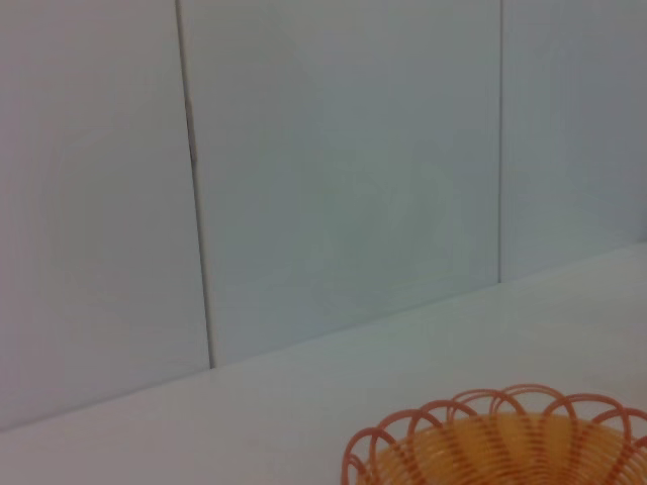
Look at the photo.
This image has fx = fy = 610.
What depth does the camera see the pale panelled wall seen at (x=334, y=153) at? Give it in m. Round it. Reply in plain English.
From the viewpoint of this photo, the pale panelled wall seen at (x=334, y=153) is 0.57 m away.
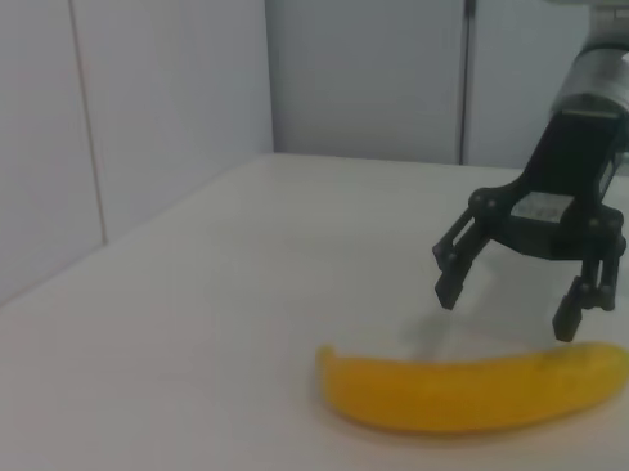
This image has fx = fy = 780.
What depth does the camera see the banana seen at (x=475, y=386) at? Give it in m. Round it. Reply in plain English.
From the viewpoint of this photo, the banana seen at (x=475, y=386) is 0.43 m away.
